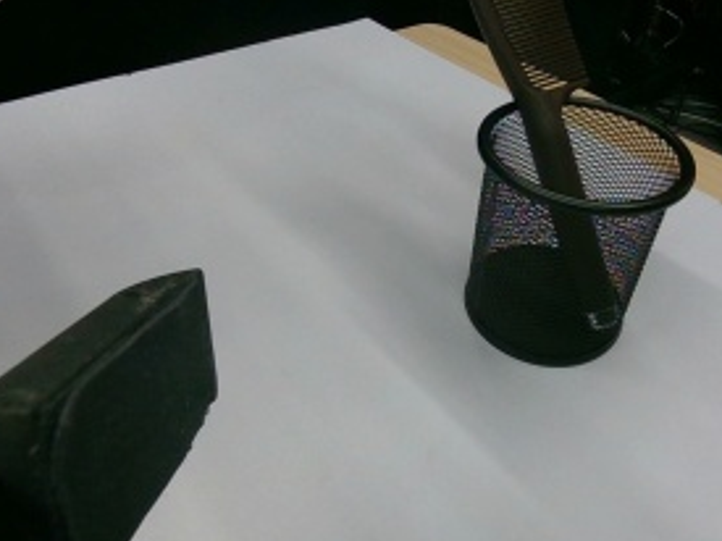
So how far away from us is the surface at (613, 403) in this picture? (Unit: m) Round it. 0.25 m.
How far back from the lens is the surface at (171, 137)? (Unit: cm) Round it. 42 cm.
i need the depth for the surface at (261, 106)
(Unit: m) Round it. 0.45 m.
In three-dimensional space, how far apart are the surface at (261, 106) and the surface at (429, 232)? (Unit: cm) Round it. 20 cm.
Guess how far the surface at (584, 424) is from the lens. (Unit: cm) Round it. 24 cm.
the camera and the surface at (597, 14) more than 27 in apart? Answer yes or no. Yes.
